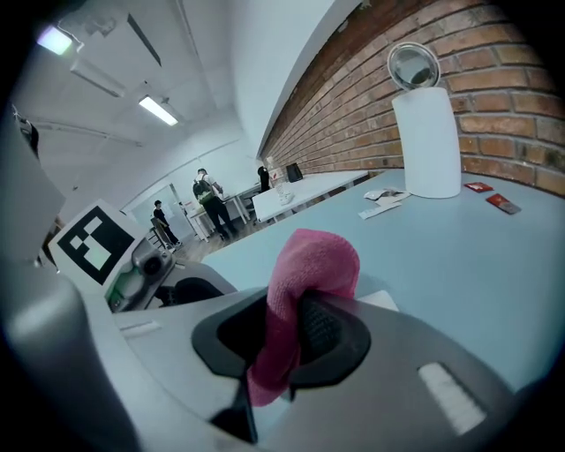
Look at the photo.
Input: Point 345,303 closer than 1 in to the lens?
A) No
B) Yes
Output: A
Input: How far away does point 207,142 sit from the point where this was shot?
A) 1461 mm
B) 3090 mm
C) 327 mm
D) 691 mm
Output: B
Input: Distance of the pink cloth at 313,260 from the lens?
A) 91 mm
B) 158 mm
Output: A
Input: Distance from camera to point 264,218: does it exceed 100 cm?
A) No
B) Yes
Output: A
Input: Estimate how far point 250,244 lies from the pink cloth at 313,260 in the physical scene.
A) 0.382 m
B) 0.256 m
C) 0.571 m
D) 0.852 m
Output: B
